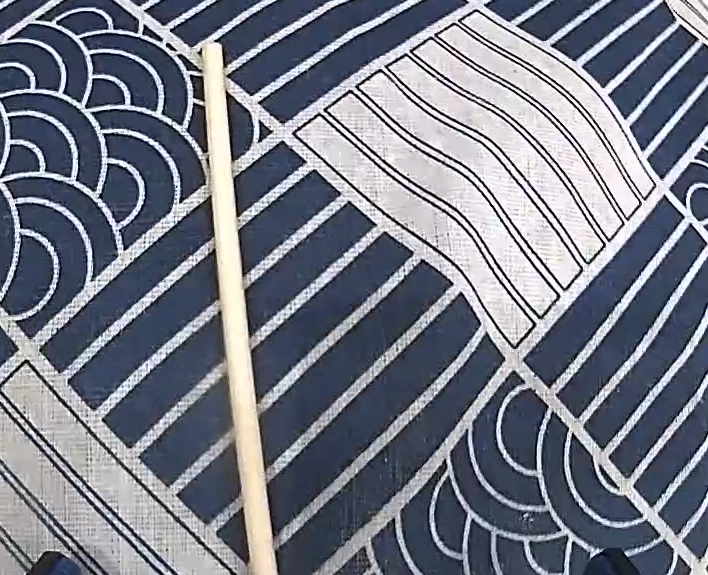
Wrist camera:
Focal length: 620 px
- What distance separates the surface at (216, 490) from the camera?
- 0.108 m
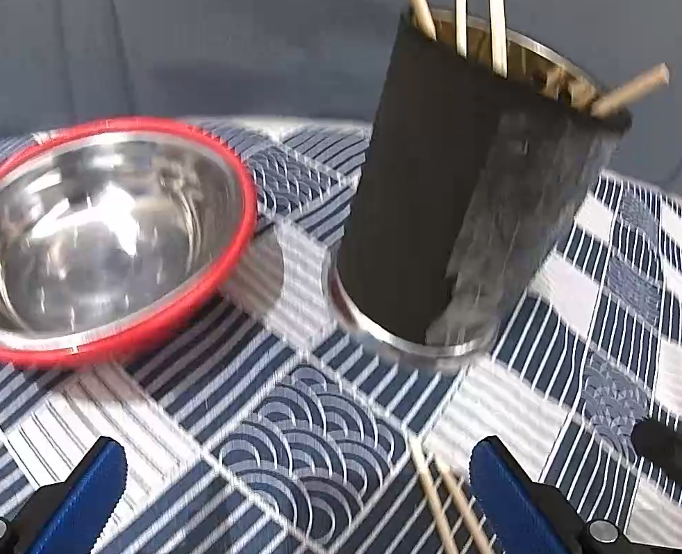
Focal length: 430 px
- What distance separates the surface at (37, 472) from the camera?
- 0.147 m
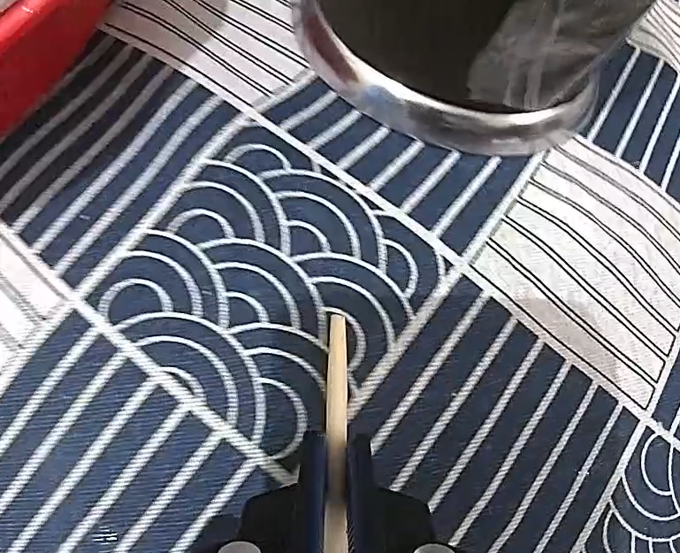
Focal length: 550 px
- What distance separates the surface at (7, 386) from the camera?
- 0.124 m
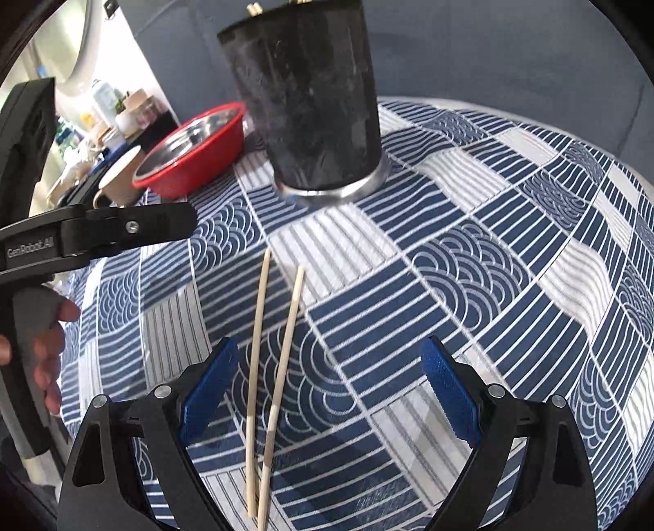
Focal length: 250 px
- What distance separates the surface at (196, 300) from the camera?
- 0.184 m
